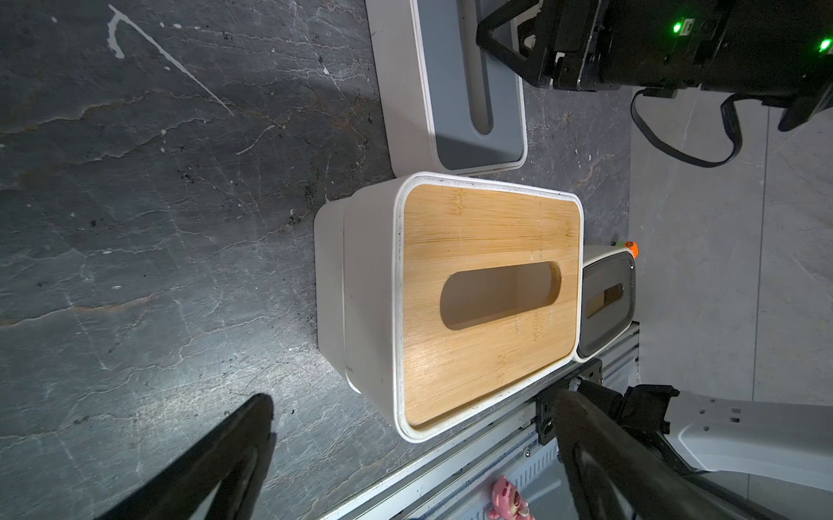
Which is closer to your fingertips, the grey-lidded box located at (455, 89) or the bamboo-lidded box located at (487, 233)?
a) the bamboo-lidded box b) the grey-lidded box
a
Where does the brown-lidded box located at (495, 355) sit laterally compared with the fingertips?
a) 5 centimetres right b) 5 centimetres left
a
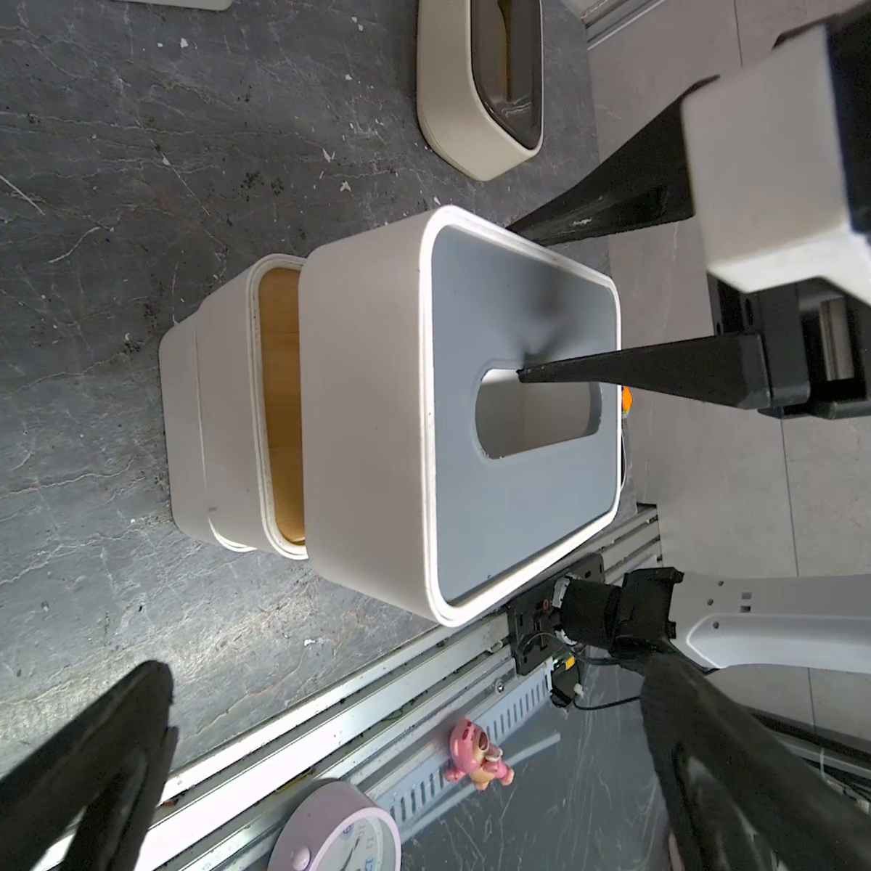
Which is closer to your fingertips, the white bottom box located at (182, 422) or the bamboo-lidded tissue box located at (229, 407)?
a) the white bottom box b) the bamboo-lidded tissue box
b
